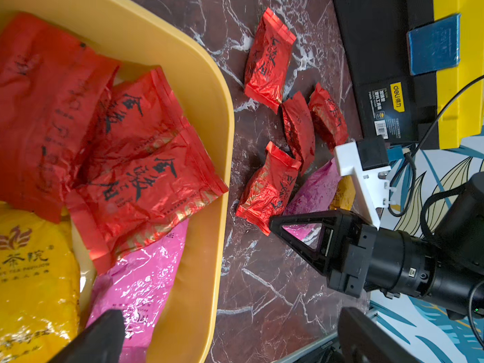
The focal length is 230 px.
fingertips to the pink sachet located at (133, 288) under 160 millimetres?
Yes.
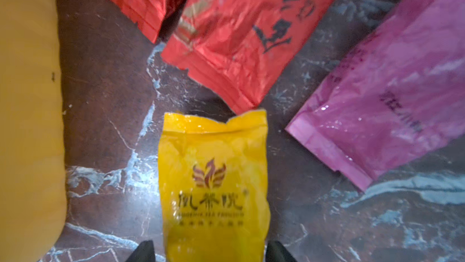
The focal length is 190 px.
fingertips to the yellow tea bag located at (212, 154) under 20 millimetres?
No.
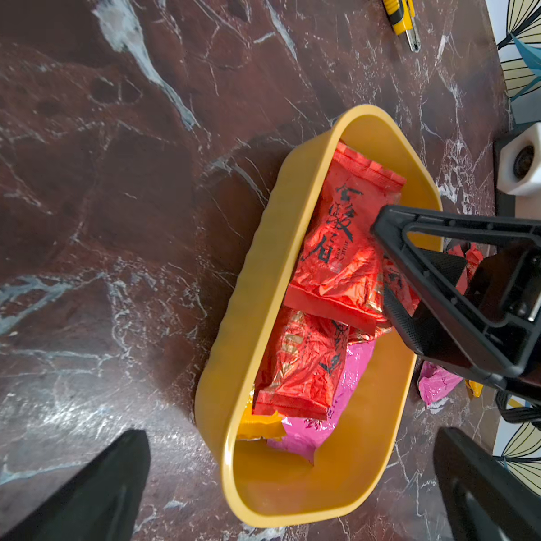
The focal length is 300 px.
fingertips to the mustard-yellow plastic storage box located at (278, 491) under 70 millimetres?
No.
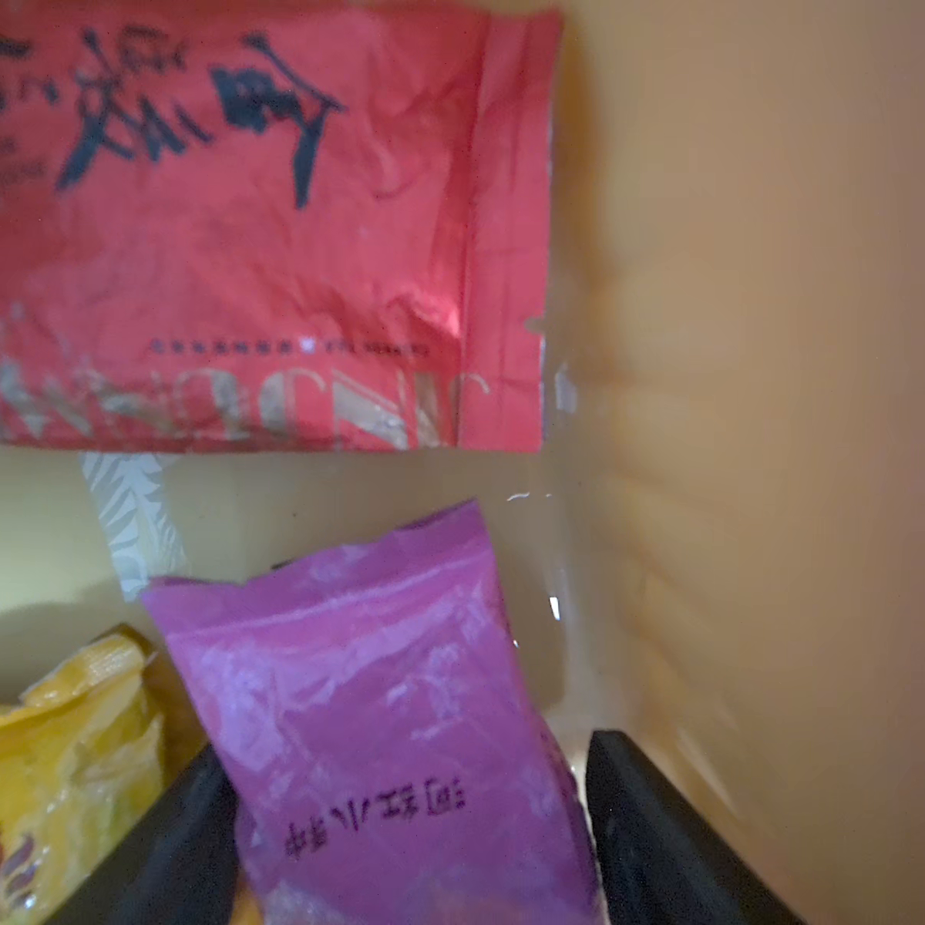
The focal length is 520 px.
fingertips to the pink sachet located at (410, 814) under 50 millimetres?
Yes.
